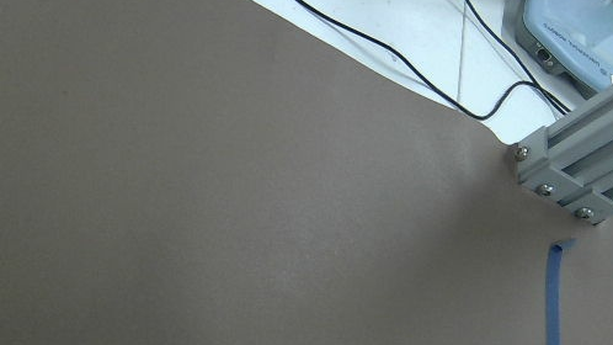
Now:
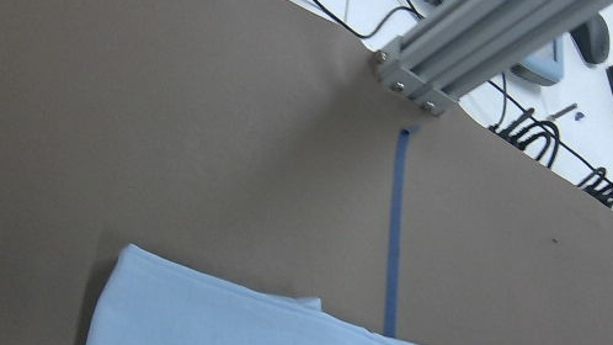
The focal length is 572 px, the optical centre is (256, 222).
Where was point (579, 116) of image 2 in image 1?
out of view
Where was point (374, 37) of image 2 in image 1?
[494, 117]
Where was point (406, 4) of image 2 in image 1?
[527, 78]
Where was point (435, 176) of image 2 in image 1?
[598, 304]
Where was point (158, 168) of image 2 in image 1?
[244, 316]
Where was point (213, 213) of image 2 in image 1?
out of view
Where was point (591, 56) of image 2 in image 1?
out of view
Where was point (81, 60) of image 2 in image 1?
[153, 178]
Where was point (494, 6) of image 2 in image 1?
out of view
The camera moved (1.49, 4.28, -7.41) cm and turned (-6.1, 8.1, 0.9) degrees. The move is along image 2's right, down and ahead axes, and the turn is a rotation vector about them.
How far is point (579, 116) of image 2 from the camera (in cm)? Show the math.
Match in image 1: out of view, so can't triangulate
Depth ≈ 82.6 cm
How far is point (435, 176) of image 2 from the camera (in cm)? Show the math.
Match in image 1: (598, 304)
Lens distortion: small
With the camera's turn undone = (598, 304) rotated by (6.1, -8.1, -0.9) degrees = (494, 235)
Parallax in x = 494 - 435 = 59 px
Pixels from centre = 494 - 256 = 238 px
Depth = (focal length * move right - pixels from centre * move ahead) / parallax = (572 * 1.49 - 238 * (-7.41)) / 59 = (852.28 - (-1763.58)) / 59 = 2615.86 / 59 = 44.3 cm
